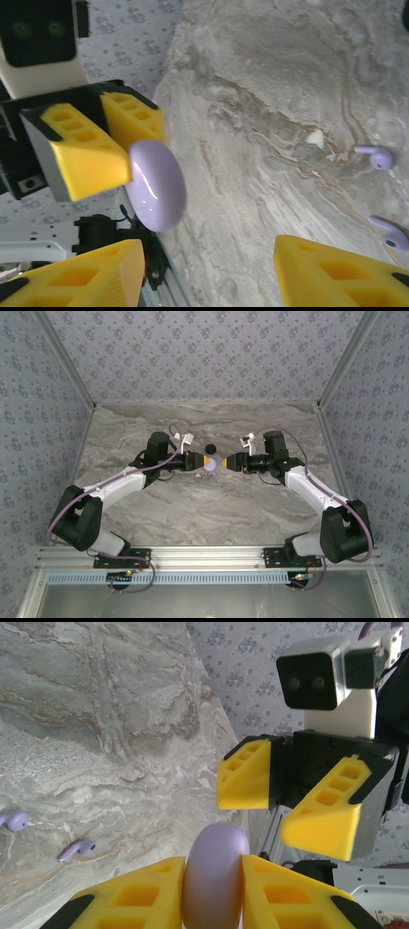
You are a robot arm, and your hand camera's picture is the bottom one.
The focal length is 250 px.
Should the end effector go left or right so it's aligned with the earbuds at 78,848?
Left

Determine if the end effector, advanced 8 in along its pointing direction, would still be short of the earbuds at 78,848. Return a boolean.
False

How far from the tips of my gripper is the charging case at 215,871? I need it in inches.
0.5 in

